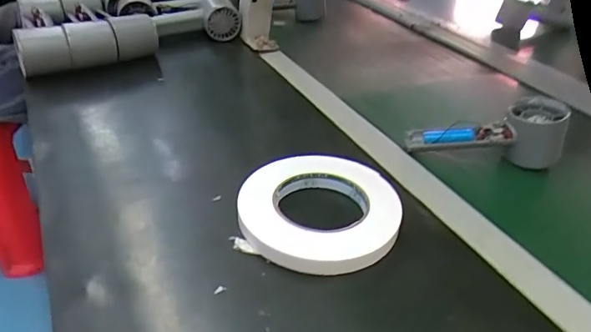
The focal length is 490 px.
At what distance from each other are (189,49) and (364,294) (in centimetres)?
50.7

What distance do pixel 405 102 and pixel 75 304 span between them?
482 mm

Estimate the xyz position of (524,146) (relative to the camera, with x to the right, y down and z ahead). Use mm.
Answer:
(226, -19, 483)

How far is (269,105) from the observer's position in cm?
58.9

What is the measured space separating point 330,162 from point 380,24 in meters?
0.535

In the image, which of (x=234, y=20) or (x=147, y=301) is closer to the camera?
(x=147, y=301)

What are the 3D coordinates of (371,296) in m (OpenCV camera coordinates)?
(0.053, 0.090, 0.337)

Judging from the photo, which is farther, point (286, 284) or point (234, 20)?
point (234, 20)

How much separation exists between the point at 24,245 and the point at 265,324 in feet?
3.600

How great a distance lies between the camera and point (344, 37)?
0.897 metres

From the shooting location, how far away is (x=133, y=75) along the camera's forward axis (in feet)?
2.140

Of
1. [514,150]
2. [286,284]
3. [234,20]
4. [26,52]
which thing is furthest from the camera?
[234,20]

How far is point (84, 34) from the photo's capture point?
598mm

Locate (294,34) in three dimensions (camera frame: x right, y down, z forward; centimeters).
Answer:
(-0.2, -23.4, 87.3)

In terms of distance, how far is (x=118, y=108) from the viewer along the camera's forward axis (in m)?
0.693

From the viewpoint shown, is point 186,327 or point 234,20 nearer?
point 186,327

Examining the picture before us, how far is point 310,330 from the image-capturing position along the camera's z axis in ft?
1.052

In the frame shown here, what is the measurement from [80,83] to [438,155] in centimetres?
45.8

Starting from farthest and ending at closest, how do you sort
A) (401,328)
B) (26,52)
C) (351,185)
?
(26,52) → (351,185) → (401,328)

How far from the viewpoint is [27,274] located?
124.2 cm

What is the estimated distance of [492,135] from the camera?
506 mm

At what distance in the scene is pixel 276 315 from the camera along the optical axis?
32.9 cm

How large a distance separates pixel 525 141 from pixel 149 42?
495 millimetres
